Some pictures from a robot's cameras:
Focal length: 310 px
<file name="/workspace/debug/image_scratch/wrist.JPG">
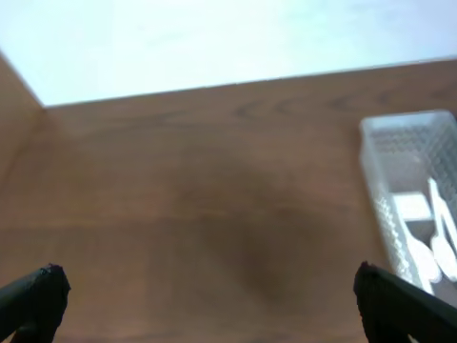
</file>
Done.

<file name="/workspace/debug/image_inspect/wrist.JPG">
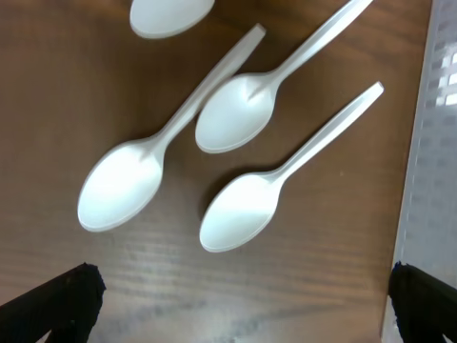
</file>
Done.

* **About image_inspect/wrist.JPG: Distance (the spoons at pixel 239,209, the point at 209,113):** 6.5 centimeters
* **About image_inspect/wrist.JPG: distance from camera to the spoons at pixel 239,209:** 20.3 centimeters
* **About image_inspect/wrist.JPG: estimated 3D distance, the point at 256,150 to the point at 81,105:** 11.5 centimeters
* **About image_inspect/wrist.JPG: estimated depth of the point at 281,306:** 22.3 centimeters
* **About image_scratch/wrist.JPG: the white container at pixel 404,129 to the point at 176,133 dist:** 42.0 centimeters
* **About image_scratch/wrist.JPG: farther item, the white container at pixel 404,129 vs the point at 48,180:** the point at 48,180
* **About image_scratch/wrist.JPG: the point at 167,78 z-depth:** 72.4 centimeters
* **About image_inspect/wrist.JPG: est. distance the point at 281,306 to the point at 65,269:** 14.9 centimeters
